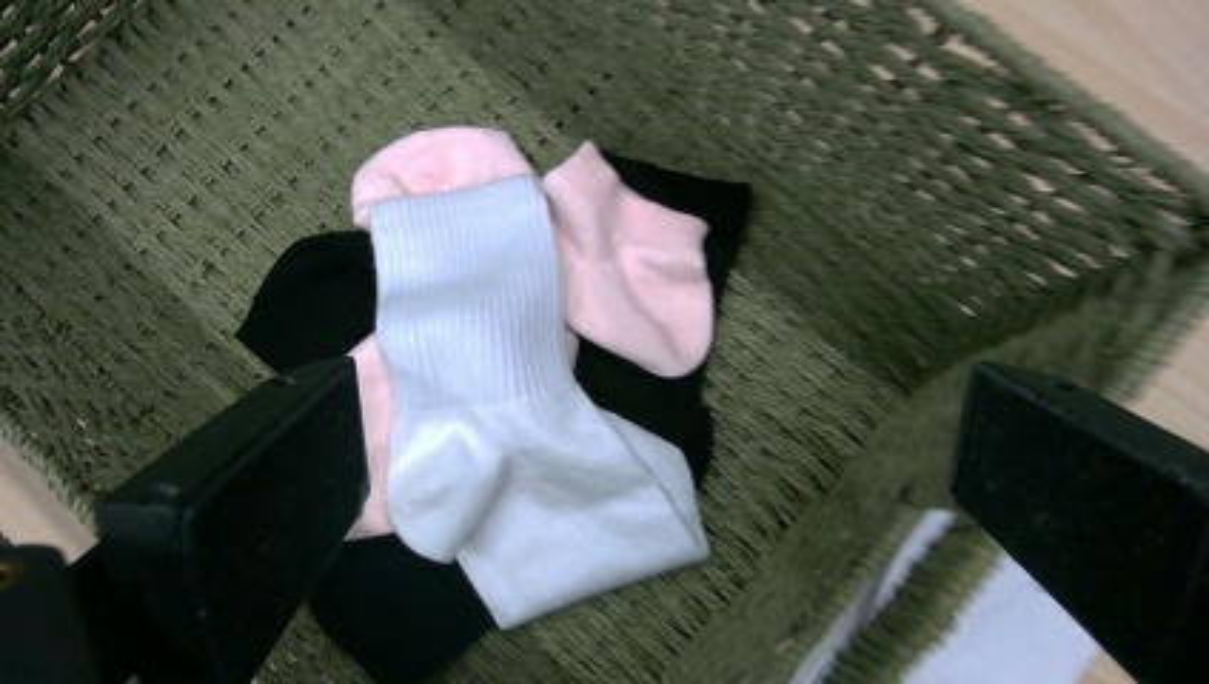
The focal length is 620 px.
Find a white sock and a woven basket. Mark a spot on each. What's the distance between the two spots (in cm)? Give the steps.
White sock: at (540, 491), depth ≈ 22.5 cm
Woven basket: at (979, 226), depth ≈ 19.9 cm
Gap in the image plane ≈ 17.1 cm
Depth gap = 22.5 - 19.9 = 2.6 cm
Total distance = sqrt(gap in the image plane^2 + depth gap^2) = sqrt(17.1^2 + 2.6^2) = 17.3 cm
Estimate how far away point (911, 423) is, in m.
0.220
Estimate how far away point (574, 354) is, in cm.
24.5
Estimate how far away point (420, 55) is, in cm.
28.2
